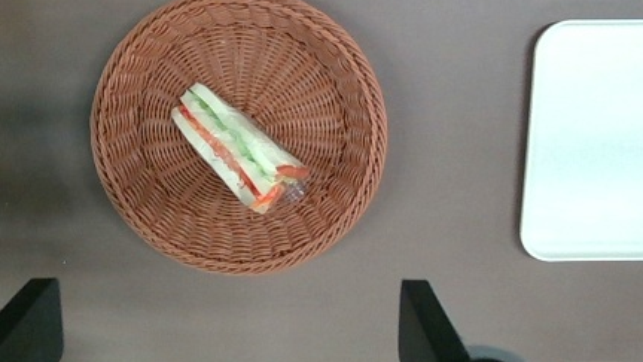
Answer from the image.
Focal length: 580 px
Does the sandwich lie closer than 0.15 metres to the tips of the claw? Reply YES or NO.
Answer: NO.
